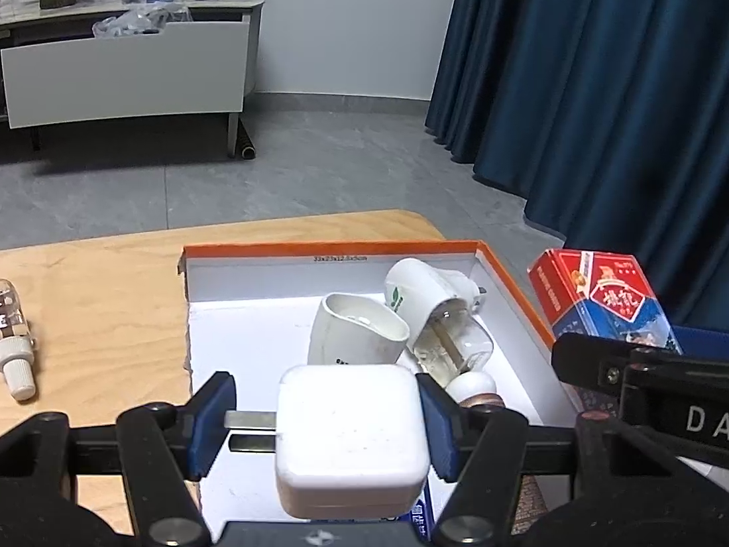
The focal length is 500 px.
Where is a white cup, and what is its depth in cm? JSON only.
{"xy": [354, 332], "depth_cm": 26.2}
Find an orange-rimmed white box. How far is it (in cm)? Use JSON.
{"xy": [325, 252], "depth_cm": 34.4}
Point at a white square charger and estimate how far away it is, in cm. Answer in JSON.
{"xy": [350, 438], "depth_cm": 11.9}
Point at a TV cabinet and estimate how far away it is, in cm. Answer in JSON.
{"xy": [112, 73], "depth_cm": 100.3}
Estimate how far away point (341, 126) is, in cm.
164.5
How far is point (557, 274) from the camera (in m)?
0.18
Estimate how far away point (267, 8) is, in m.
1.44
